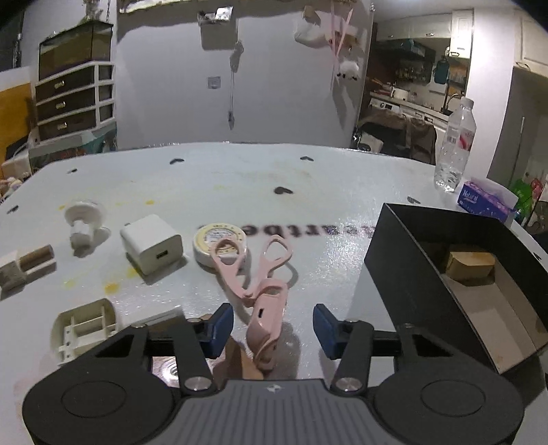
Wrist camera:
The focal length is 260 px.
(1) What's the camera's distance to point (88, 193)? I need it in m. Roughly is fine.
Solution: about 0.33 m
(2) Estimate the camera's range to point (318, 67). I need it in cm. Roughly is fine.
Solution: about 90 cm
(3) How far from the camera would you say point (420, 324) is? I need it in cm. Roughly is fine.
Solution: about 16 cm
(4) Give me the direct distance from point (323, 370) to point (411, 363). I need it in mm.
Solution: about 106 mm
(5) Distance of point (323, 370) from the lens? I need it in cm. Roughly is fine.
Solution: about 16 cm
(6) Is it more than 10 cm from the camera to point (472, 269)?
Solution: yes
